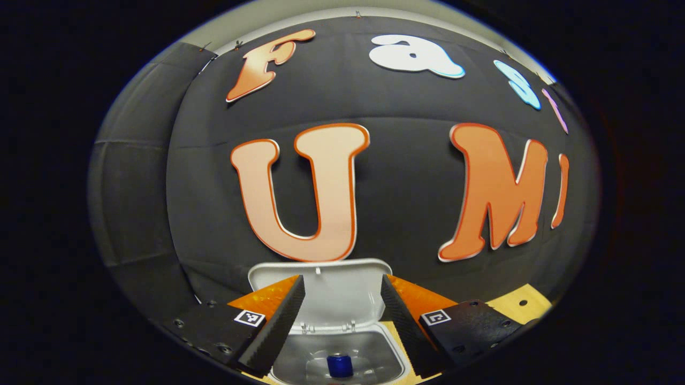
<question>Depth to point (464, 105), please.</question>
<answer>approximately 22.9 centimeters</answer>
<question>Which is the closer of the two, point (447, 115) or point (464, 297)?</question>
<answer>point (447, 115)</answer>
<question>distance camera point (410, 172)</question>
<answer>approximately 27.7 centimeters</answer>
<question>Range to point (379, 242)?</question>
<answer>approximately 30.7 centimeters</answer>
<question>What's the additional depth of point (224, 242) compared with point (422, 221)?</question>
<answer>approximately 9.5 centimeters</answer>
